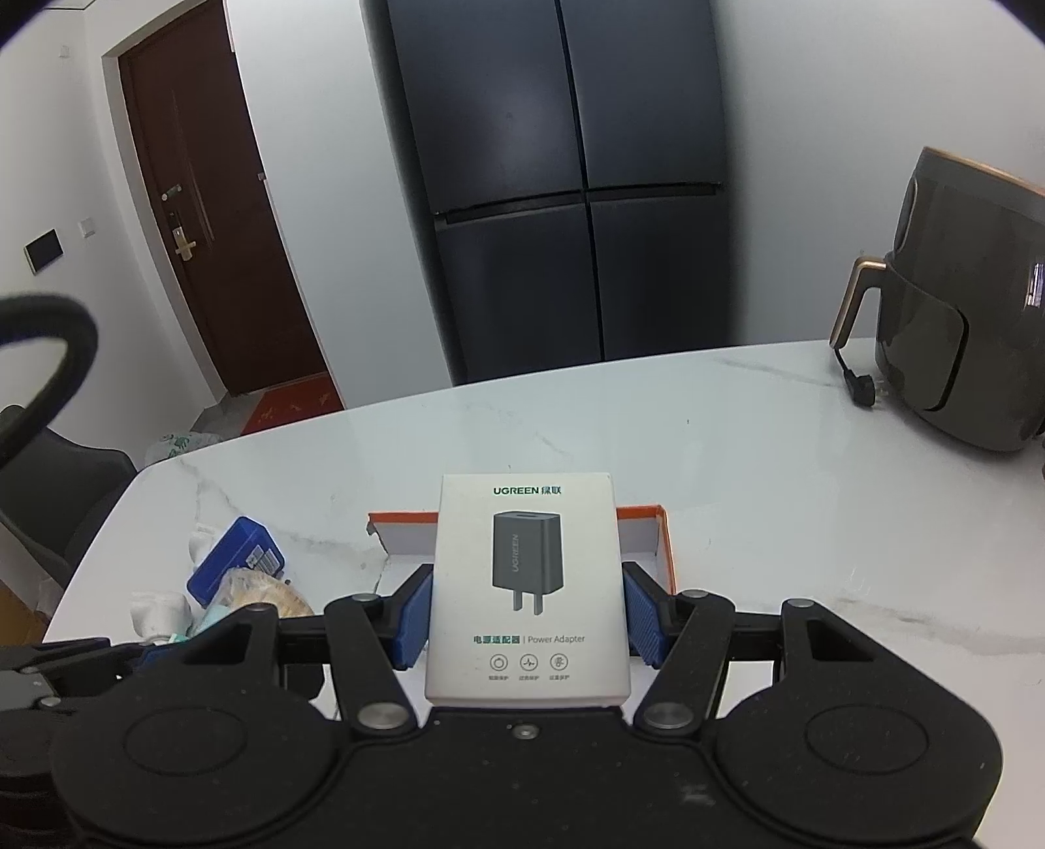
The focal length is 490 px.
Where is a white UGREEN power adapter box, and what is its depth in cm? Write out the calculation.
Position in the image: (528, 588)
Endpoints: (433, 591), (622, 589)
Span in the image = √((622 - 433)² + (591 - 589)²) = 189 px
True span ≈ 5.0 cm
Depth = focal length × true span / span in the image = 490 × 5.0 / 189 = 13.0 cm
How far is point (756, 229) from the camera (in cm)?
111.6
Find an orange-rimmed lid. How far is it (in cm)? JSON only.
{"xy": [661, 543], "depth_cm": 32.8}
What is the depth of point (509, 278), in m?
1.25
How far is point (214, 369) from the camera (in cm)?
218.9
